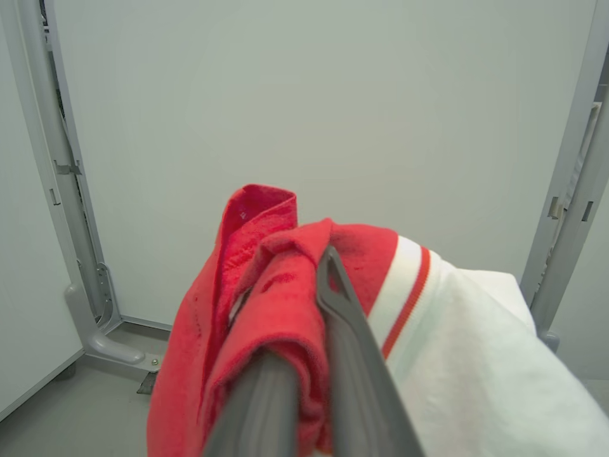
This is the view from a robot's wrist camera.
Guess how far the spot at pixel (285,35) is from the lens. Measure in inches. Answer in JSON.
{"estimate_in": 21.5}

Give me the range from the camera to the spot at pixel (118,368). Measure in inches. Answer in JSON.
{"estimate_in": 31.2}

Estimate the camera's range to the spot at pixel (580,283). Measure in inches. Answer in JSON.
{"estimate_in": 21.6}

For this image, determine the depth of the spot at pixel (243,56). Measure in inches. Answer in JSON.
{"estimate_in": 22.6}

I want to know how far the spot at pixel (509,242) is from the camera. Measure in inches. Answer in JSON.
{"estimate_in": 22.2}

